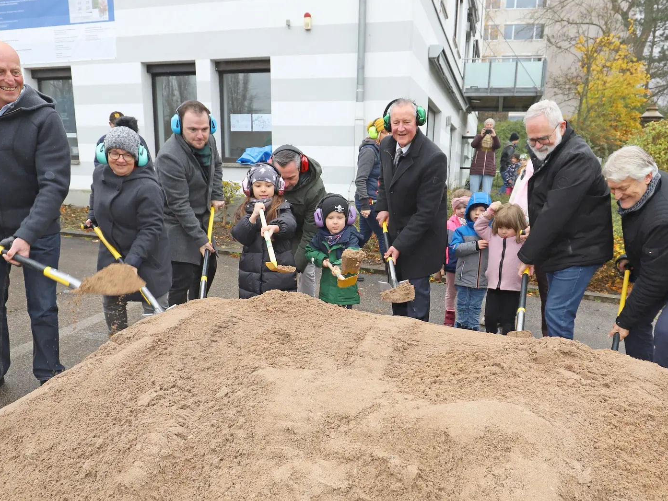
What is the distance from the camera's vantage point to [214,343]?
2.13m

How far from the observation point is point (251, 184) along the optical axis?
350 cm

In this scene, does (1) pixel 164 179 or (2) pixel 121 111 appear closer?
(1) pixel 164 179

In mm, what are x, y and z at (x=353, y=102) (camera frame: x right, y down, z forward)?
(342, -2594, 8368)

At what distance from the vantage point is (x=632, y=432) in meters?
1.57

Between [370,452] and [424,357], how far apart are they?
68 centimetres

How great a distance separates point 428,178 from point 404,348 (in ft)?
5.36

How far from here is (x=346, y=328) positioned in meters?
2.33

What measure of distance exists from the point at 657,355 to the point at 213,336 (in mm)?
2472

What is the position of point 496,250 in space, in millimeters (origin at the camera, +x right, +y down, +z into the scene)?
(1352, 0, 4010)

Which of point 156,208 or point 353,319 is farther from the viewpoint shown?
point 156,208

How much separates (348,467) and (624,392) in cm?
105

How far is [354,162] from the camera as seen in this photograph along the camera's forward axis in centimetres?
857

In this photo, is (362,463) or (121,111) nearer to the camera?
(362,463)

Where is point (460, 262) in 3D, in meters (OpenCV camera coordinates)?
(1.13, 0.11, 4.30)

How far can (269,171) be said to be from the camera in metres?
3.47

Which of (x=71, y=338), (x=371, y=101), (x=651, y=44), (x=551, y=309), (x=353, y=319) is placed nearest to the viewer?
(x=353, y=319)

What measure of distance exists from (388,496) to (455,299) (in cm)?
355

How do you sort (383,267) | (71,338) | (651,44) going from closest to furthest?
(71,338), (383,267), (651,44)

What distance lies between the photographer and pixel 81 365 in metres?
2.13

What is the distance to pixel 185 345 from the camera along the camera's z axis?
6.80ft

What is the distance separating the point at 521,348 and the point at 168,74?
9541mm

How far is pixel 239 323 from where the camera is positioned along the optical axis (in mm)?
2318
